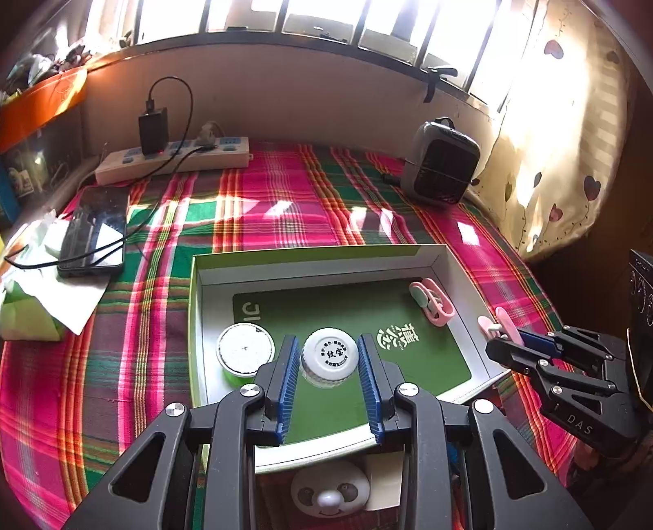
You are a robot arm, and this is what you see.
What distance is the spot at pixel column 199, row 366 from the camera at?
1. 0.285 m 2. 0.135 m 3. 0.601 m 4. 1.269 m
2
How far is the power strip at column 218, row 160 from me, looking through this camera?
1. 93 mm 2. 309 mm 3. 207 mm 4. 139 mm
2
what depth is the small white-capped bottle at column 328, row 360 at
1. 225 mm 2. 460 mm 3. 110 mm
3
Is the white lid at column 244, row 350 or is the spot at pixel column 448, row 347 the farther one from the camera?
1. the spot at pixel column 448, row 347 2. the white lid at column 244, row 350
1
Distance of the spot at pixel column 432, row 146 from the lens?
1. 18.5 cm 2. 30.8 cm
2
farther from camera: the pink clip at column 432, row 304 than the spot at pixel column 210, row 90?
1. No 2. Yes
1
